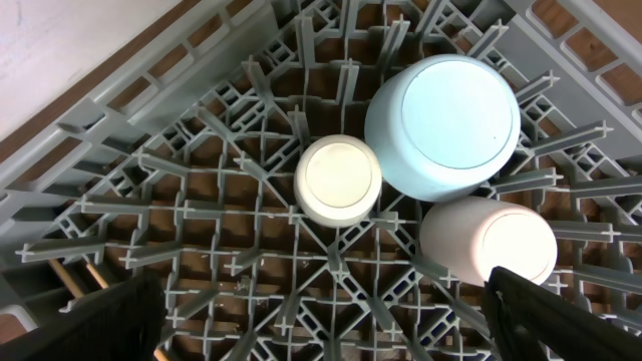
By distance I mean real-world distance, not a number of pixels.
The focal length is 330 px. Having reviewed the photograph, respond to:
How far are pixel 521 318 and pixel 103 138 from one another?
0.318 metres

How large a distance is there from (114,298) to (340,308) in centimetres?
25.8

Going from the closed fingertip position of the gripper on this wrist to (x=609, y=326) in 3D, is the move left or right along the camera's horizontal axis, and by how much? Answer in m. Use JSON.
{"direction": "right", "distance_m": 0.056}

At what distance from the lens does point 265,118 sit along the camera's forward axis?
0.321m

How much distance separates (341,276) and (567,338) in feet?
0.804

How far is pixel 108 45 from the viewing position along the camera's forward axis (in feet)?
1.094

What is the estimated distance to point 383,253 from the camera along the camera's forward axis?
31.1cm

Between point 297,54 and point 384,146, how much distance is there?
0.147 meters

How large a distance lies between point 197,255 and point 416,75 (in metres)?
0.255

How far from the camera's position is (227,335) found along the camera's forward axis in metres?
0.297

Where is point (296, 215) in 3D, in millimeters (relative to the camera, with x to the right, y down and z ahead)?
(-20, 34, 306)

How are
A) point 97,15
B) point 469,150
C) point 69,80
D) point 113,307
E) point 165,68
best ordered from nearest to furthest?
1. point 113,307
2. point 469,150
3. point 165,68
4. point 97,15
5. point 69,80

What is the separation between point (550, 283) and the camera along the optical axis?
0.297 metres

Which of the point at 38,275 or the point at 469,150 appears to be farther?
the point at 38,275

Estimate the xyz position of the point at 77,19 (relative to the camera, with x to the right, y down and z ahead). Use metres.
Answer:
(-0.215, -0.143, 0.288)

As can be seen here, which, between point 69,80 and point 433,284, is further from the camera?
point 69,80

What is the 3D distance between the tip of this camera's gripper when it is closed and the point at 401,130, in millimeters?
164

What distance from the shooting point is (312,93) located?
33.2 cm

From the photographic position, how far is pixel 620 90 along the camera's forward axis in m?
0.267

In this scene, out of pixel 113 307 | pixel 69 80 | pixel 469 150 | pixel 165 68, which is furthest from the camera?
pixel 69 80

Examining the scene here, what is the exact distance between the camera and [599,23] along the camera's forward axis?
236 millimetres

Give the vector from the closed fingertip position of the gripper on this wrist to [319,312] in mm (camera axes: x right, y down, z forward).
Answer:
(1, 90, 209)

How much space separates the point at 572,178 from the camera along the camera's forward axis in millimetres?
308

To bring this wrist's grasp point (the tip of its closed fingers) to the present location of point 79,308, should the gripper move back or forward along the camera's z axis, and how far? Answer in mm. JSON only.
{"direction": "back", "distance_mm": 25}

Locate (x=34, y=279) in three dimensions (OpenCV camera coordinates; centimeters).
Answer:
(-25.8, 9.1, 29.4)

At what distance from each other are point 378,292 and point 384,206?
8.1cm
